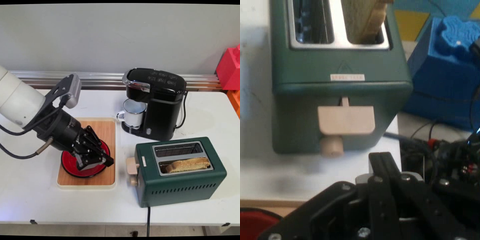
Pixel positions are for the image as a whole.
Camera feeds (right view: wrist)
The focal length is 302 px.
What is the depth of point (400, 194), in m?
0.130
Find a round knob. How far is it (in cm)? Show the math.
Location: (331, 146)
Edges: (320, 147), (342, 145)
Size in pixels = √((342 − 320)² + (147 − 145)²) = 22 px
Actual size ≈ 2.5 cm
Depth = focal length × actual size / size in pixels = 302 × 2.5 / 22 = 34.3 cm
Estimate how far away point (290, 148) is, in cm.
36.2
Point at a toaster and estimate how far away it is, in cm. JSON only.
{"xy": [307, 75], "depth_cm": 25.7}
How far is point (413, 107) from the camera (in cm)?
101.7
